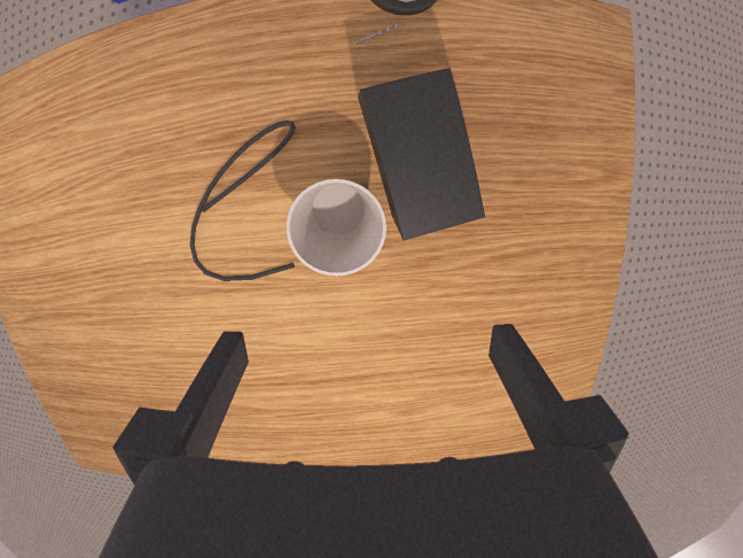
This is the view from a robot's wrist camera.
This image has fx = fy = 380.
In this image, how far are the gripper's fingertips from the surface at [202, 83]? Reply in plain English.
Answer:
I'd put it at 36.5 cm.
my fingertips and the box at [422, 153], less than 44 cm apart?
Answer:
yes
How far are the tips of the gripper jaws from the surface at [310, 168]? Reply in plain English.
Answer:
29.3 cm away.
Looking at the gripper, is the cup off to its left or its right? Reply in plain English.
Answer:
That's left.
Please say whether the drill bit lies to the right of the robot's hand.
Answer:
yes
